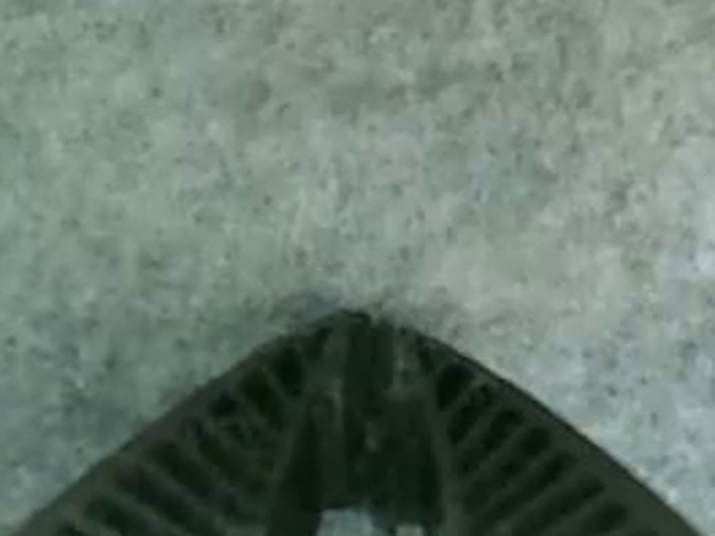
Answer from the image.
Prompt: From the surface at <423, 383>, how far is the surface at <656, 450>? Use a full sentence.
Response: Going straight from the surface at <423, 383> to the surface at <656, 450> covers 4.1 cm.

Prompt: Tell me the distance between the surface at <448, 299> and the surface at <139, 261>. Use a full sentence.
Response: The real-world distance between the surface at <448, 299> and the surface at <139, 261> is approximately 3.9 cm.

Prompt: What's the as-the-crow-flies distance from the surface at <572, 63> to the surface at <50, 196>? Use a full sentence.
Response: The 3D distance between the surface at <572, 63> and the surface at <50, 196> comes to 6.8 cm.

